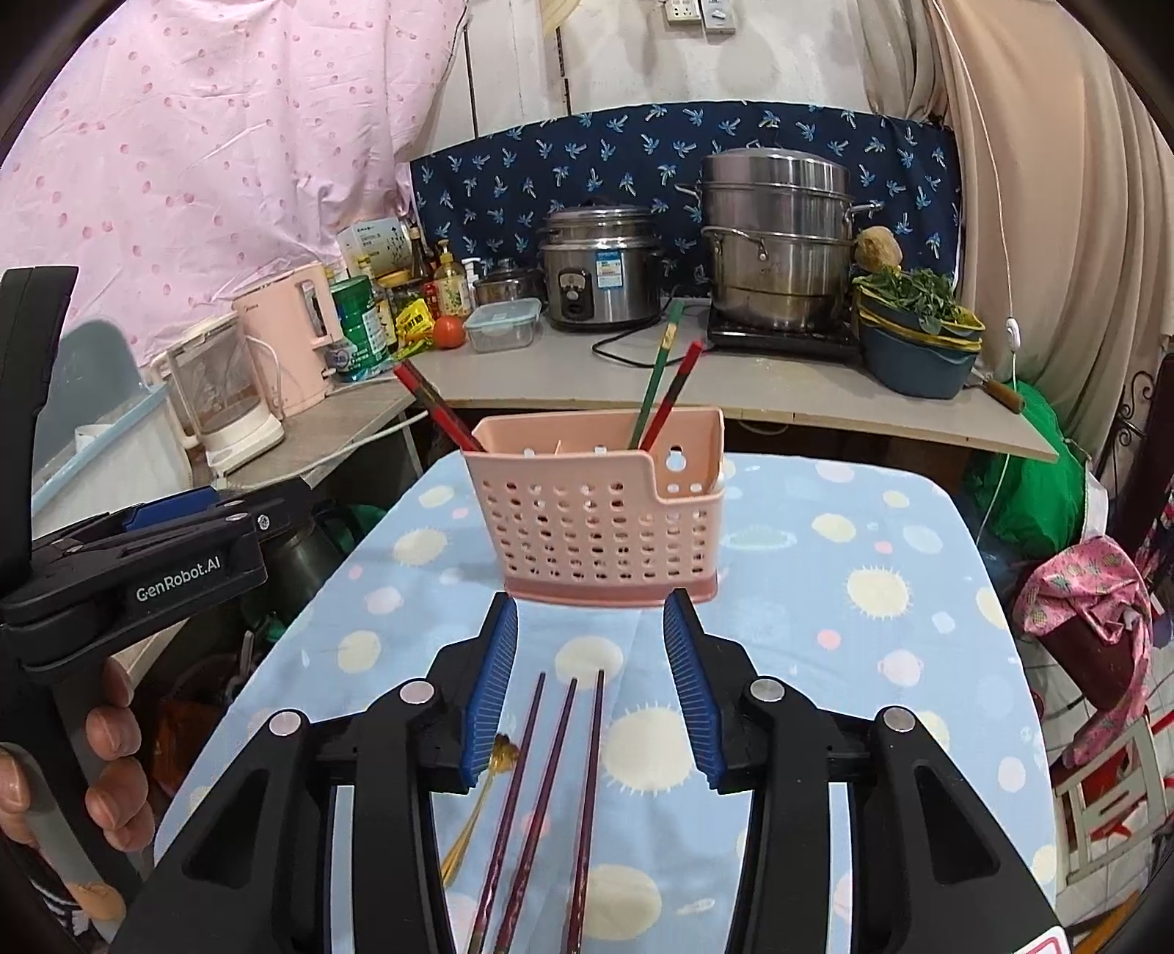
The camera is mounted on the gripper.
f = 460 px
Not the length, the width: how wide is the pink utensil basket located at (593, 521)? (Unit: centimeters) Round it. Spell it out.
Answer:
eighteen centimetres
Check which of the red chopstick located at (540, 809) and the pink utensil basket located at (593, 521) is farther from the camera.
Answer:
the pink utensil basket
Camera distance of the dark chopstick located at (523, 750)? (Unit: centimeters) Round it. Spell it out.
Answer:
twenty-seven centimetres
